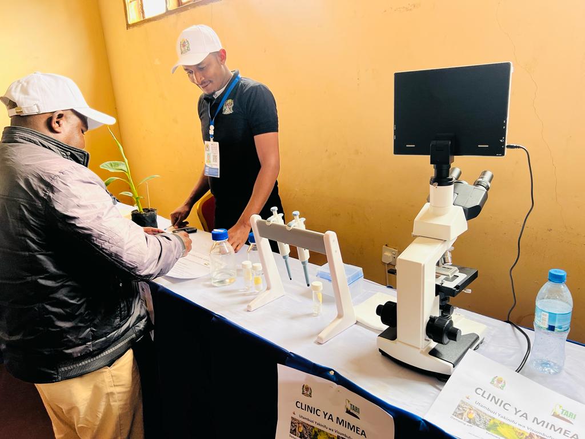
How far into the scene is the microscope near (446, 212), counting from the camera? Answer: about 97.3 cm
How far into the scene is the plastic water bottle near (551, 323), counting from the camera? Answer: about 96.4 cm
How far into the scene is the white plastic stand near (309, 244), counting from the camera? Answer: about 109.7 cm
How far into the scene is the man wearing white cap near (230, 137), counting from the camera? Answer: about 171.9 cm
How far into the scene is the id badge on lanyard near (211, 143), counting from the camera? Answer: about 174.9 cm
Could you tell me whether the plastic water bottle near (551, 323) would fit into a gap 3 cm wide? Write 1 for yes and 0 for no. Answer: 0
